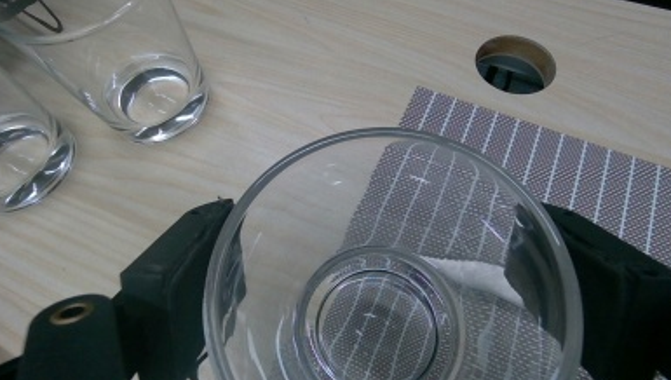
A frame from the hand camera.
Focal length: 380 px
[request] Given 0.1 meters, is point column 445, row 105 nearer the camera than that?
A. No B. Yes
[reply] A
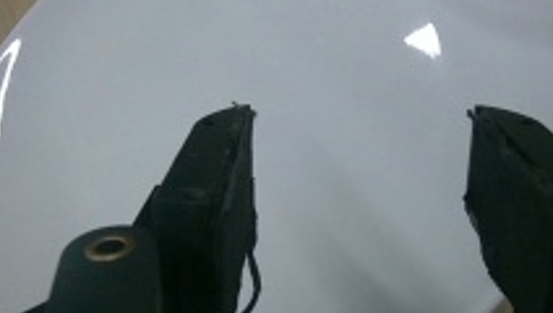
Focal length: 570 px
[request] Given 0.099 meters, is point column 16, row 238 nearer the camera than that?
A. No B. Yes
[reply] A
